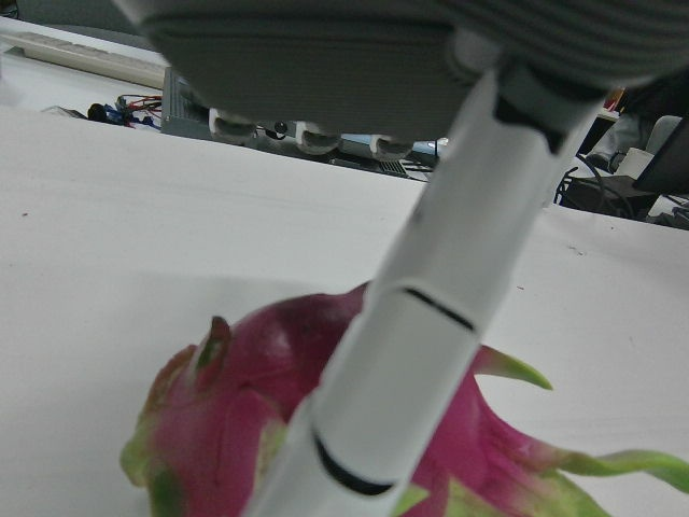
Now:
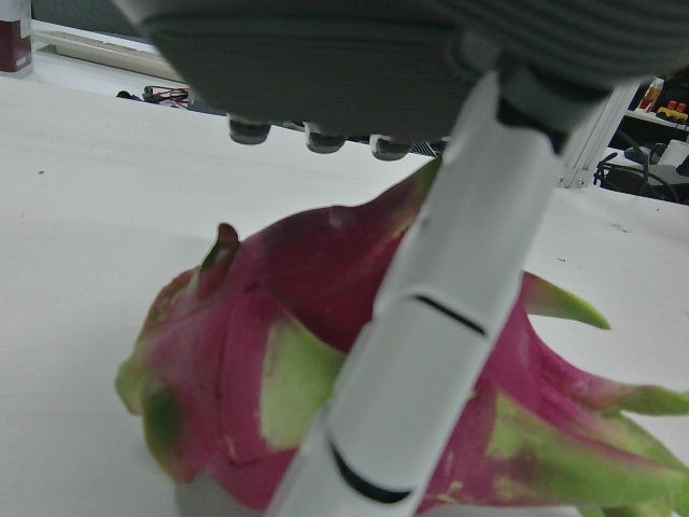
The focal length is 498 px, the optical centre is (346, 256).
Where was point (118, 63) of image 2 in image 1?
[90, 68]
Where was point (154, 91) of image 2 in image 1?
[127, 100]
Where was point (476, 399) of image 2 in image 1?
[432, 482]
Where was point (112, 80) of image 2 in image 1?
[84, 87]
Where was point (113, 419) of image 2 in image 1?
[112, 477]
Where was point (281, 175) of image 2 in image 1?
[258, 205]
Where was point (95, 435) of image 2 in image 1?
[97, 495]
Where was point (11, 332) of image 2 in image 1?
[11, 392]
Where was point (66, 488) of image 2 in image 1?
out of view
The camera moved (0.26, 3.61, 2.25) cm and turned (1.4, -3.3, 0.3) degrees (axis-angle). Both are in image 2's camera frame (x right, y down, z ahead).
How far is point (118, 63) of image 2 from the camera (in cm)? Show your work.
Same point in image 1: (90, 68)
Lens distortion: small
With the camera's turn undone = (90, 68) rotated by (-1.4, 3.3, -0.3) degrees = (126, 88)
Parallax in y = 88 - 63 = 25 px
Pixels from centre = 88 - 256 = -168 px
Depth = (focal length * move down - pixels from centre * move ahead) / parallax = (498 * 3.61 - (-168) * 2.25) / 25 = (1797.78 - (-378)) / 25 = 2175.78 / 25 = 87.0 cm
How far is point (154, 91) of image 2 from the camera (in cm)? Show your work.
Same point in image 1: (127, 100)
Lens distortion: small
With the camera's turn undone = (127, 100) rotated by (-1.4, 3.3, -0.3) degrees = (161, 118)
Parallax in y = 118 - 91 = 27 px
Pixels from centre = 118 - 256 = -138 px
Depth = (focal length * move down - pixels from centre * move ahead) / parallax = (498 * 3.61 - (-138) * 2.25) / 27 = (1797.78 - (-310.5)) / 27 = 2108.28 / 27 = 78.1 cm
